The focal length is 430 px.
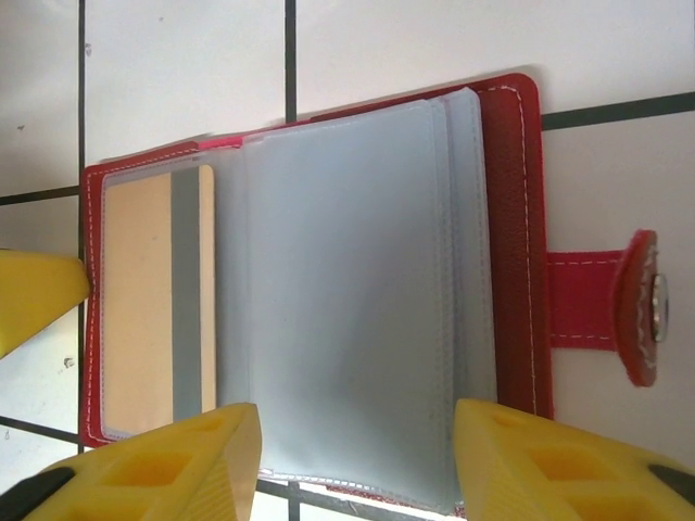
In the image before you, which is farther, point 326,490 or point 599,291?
point 326,490

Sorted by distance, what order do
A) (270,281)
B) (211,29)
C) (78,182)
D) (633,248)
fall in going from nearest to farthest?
(633,248) < (270,281) < (211,29) < (78,182)

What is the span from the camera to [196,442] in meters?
0.072

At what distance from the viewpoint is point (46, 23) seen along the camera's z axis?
183 millimetres

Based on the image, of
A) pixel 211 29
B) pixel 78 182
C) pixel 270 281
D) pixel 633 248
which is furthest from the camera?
pixel 78 182

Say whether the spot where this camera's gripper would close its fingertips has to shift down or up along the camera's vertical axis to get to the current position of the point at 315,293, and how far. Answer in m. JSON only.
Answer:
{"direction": "up", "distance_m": 0.027}

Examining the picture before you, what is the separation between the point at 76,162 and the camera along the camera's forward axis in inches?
6.80

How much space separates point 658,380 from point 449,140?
6.8cm

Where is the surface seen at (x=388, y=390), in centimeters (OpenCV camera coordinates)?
(1.0, 3.1, 10.5)

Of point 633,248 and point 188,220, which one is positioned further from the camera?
point 188,220

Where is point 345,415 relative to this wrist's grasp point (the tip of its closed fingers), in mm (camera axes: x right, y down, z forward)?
(-2, 4, 18)

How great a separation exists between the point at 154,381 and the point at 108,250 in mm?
50

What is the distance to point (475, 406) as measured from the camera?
8.3 centimetres

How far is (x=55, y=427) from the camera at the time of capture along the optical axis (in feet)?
0.580

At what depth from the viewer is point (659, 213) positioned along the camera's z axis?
89 millimetres

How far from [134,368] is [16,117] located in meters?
0.136

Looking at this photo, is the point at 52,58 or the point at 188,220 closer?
the point at 188,220

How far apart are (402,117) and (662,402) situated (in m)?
0.084

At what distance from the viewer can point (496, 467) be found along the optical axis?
6.7cm

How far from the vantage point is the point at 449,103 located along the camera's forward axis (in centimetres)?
10.0

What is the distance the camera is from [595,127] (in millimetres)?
95

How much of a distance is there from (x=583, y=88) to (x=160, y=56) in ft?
0.453

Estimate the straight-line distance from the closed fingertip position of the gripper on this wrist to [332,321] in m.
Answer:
0.028

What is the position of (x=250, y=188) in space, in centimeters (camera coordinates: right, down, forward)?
(-2.8, -2.2, 12.5)

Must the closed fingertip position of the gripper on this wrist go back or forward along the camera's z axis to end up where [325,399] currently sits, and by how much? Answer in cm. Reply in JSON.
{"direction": "forward", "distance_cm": 2.0}

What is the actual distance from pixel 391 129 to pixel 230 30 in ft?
0.242

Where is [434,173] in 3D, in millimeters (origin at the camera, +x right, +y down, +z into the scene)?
(20, -21, 100)
